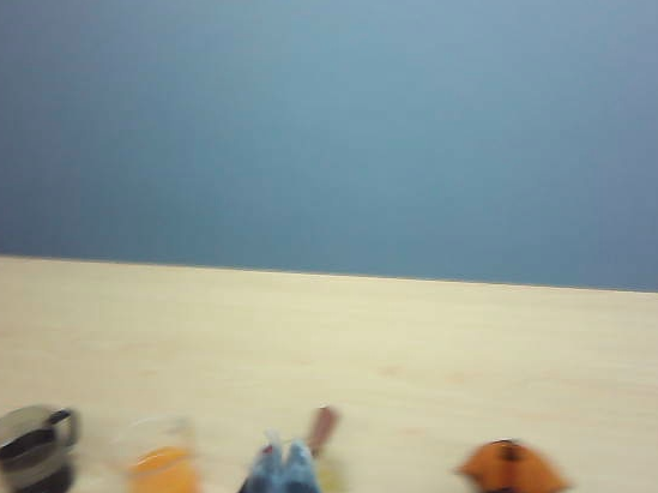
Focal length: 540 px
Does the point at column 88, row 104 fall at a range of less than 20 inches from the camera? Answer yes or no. no
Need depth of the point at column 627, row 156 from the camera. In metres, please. 0.602 metres
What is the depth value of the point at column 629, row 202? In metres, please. 0.624 metres
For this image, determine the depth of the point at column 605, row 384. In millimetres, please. 525 millimetres
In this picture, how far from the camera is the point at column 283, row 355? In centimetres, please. 59.3 centimetres
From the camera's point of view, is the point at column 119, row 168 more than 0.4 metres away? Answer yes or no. yes
